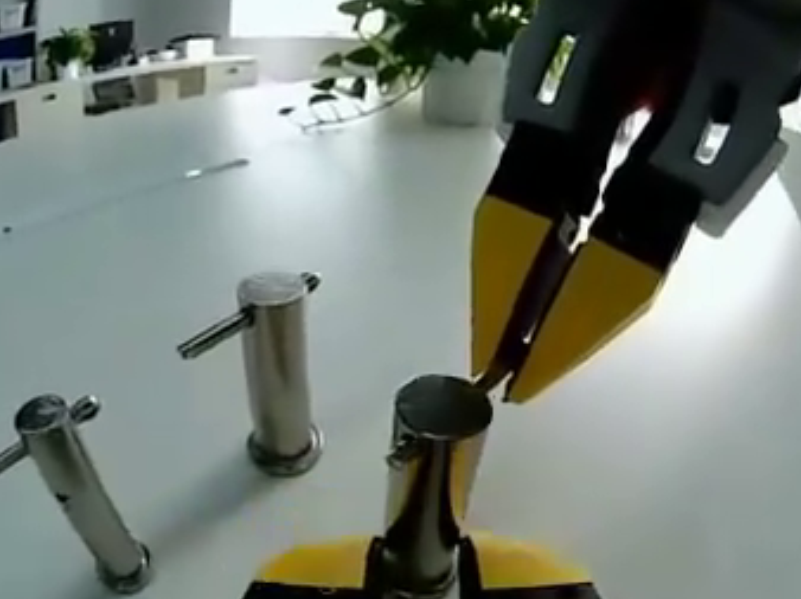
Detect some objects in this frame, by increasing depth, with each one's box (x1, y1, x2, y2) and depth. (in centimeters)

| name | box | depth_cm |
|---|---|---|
| green potted plant | [40, 28, 95, 78] | 218.1 |
| computer monitor | [90, 21, 135, 71] | 265.8 |
| white storage box | [5, 59, 33, 90] | 313.7 |

